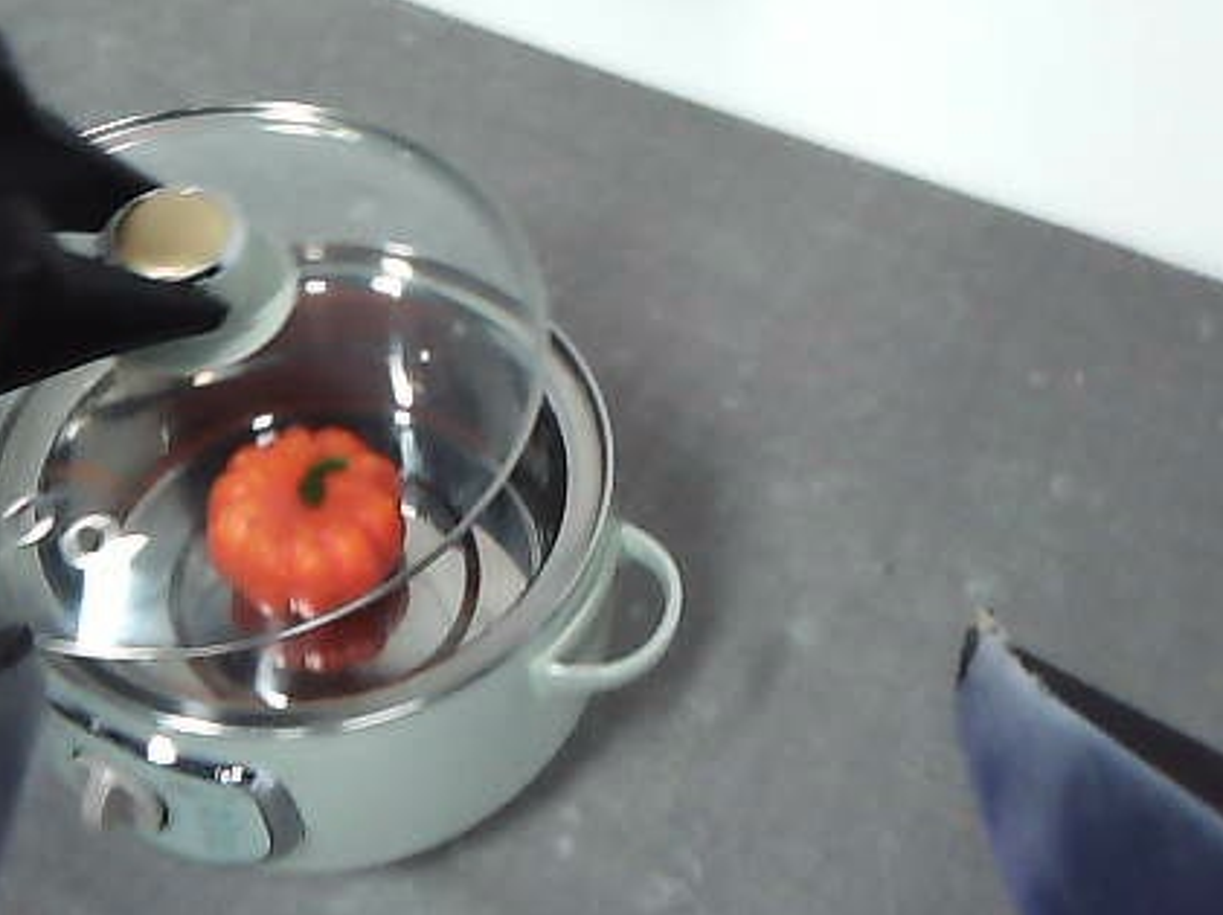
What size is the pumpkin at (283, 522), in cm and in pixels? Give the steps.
True size ≈ 7.9 cm
Endpoints: (207, 522), (405, 522)
Size in pixels = 405 − 207 = 198 px
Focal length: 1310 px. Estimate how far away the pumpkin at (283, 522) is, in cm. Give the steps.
Distance from the camera = focal length × true size ÷ size in pixels = 1310 × 7.9 ÷ 198 = 52.3 cm
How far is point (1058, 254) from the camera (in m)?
0.772
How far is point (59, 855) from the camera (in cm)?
53.4
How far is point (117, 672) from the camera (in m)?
0.443
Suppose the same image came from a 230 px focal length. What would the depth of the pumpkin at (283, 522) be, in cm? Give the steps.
Distance from the camera = focal length × true size ÷ size in pixels = 230 × 7.9 ÷ 198 = 9.2 cm
